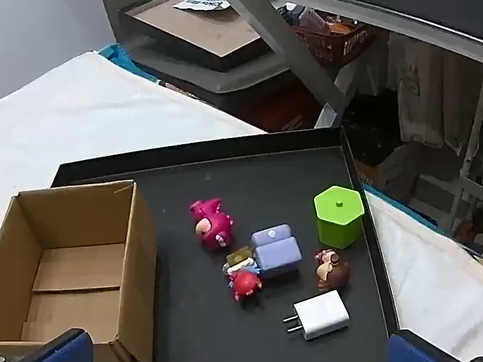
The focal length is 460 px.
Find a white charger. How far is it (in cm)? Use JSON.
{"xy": [322, 314], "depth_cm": 41.8}
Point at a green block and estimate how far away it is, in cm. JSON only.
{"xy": [339, 208], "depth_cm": 46.4}
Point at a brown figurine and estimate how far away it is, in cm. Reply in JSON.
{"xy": [332, 270], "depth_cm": 43.7}
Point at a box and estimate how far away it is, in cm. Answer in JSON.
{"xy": [72, 258], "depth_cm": 51.0}
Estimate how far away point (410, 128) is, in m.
0.81
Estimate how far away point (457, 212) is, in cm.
86.5
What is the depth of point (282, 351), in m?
0.41
